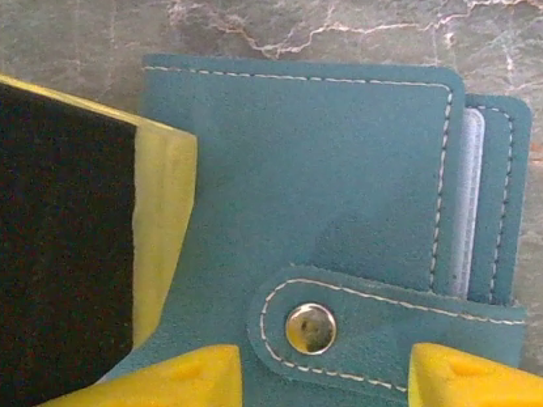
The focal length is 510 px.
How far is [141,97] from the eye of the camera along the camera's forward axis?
0.114 meters

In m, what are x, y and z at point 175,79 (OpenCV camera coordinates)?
(-0.021, -0.027, 0.112)

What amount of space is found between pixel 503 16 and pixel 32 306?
10.1cm

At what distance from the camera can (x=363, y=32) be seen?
11.1cm

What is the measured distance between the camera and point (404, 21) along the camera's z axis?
0.108 m

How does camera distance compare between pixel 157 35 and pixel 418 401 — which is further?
pixel 157 35

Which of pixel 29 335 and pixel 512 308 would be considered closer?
pixel 29 335

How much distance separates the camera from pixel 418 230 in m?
0.096

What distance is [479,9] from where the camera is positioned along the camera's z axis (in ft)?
0.340

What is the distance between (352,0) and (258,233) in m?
0.056

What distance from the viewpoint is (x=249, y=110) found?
0.105 m

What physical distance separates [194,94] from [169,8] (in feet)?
0.094

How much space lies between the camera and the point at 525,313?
9.2cm

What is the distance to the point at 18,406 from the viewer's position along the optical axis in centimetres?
7.1

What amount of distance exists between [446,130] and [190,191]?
0.052 metres

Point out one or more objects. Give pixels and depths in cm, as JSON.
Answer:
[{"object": "card holder", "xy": [306, 181], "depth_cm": 10.2}, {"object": "snap strap", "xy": [312, 326], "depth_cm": 9.7}]

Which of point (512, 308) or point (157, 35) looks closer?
point (512, 308)

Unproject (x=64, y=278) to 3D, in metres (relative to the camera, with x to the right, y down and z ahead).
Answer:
(-0.027, 0.010, 0.071)
